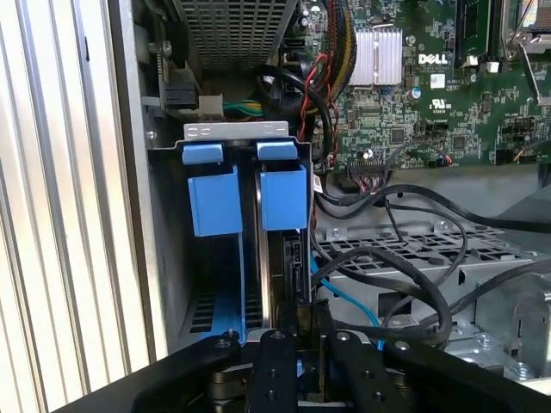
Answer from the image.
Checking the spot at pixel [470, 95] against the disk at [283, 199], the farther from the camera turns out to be the spot at pixel [470, 95].
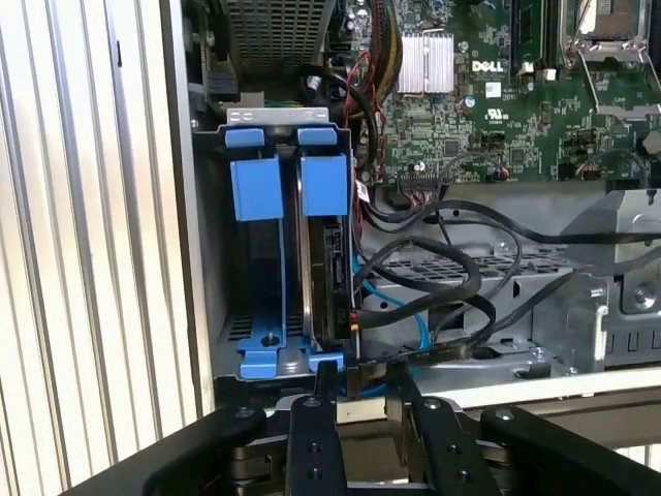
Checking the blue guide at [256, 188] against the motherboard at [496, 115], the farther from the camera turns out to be the motherboard.
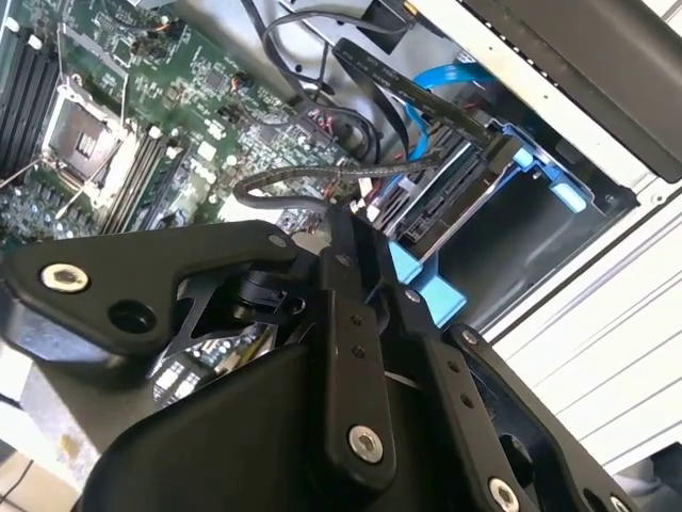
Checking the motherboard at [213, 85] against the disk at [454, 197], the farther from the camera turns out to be the motherboard.
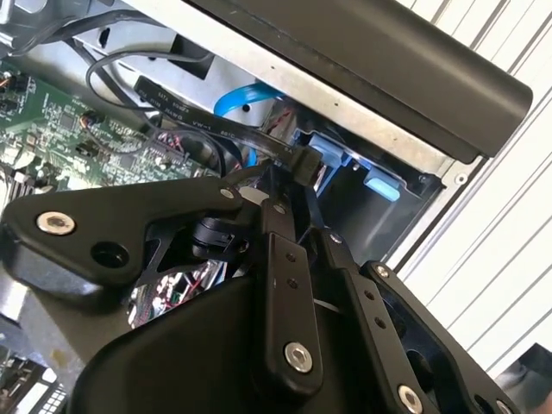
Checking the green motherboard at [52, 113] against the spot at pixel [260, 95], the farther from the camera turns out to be the green motherboard at [52, 113].
